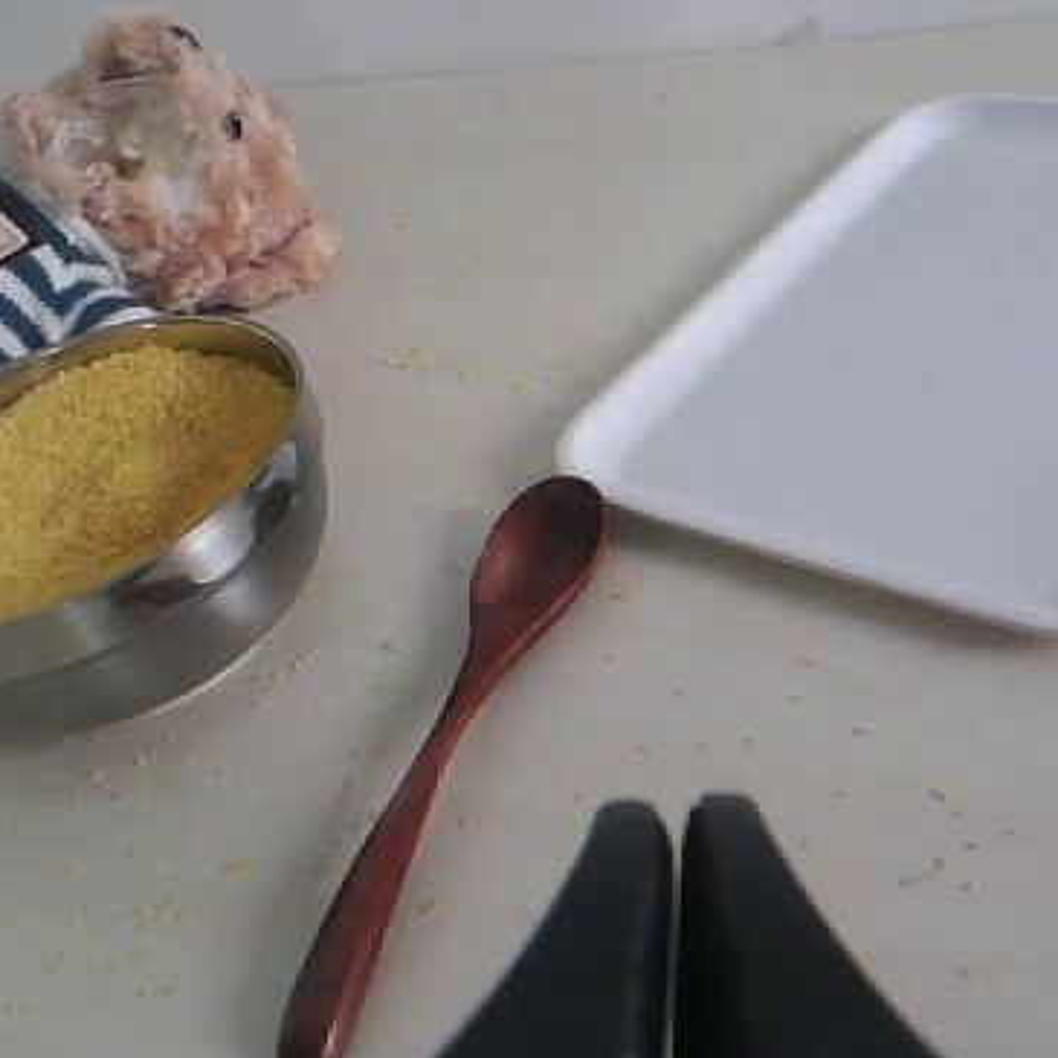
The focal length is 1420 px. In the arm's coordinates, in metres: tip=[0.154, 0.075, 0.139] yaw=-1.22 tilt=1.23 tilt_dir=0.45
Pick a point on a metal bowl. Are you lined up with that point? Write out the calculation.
Metal bowl: pixel (100, 659)
Where the gripper would land if it went straight down: below the image
Error right in the image ≈ -0.175 m
Error up in the image ≈ 0.176 m
Image right, in the arm's axes = (cos(yaw), sin(yaw)) = (cos(-1.22), sin(-1.22)) = (0.344, -0.939)
Image up, in the arm's axes = (-sin(yaw), cos(yaw)) = (0.939, 0.344)
Move = error right × image right + error up × image up = -0.175 × (0.344, -0.939) + 0.176 × (0.939, 0.344) = (0.105, 0.225) m
Target = tip + move = (0.154, 0.075) + (0.105, 0.225) = (0.259, 0.300) m
Distance to move = √(0.105² + 0.225²) = 0.248 m
Lined up (within 0.02 m)? 0.248 ≥ 0.02, so no
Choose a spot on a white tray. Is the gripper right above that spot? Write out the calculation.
White tray: pixel (1001, 384)
Where the gripper would land if it went straight down: below the image
Error right in the image ≈ 0.059 m
Error up in the image ≈ 0.284 m
Image right, in the arm's axes = (cos(yaw), sin(yaw)) = (cos(-1.22), sin(-1.22)) = (0.344, -0.939)
Image up, in the arm's axes = (-sin(yaw), cos(yaw)) = (0.939, 0.344)
Move = error right × image right + error up × image up = 0.059 × (0.344, -0.939) + 0.284 × (0.939, 0.344) = (0.287, 0.042) m
Target = tip + move = (0.154, 0.075) + (0.287, 0.042) = (0.441, 0.117) m
Distance to move = √(0.287² + 0.042²) = 0.290 m
Lined up (within 0.02 m)? 0.290 ≥ 0.02, so no
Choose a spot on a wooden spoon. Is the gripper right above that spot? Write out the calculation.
Wooden spoon: pixel (546, 549)
Where the gripper would land if it went straight down: below the image
Error right in the image ≈ -0.077 m
Error up in the image ≈ 0.234 m
Image right, in the arm's axes = (cos(yaw), sin(yaw)) = (cos(-1.22), sin(-1.22)) = (0.344, -0.939)
Image up, in the arm's axes = (-sin(yaw), cos(yaw)) = (0.939, 0.344)
Move = error right × image right + error up × image up = -0.077 × (0.344, -0.939) + 0.234 × (0.939, 0.344) = (0.193, 0.153) m
Target = tip + move = (0.154, 0.075) + (0.193, 0.153) = (0.347, 0.228) m
Distance to move = √(0.193² + 0.153²) = 0.246 m
Lined up (within 0.02 m)? 0.246 ≥ 0.02, so no
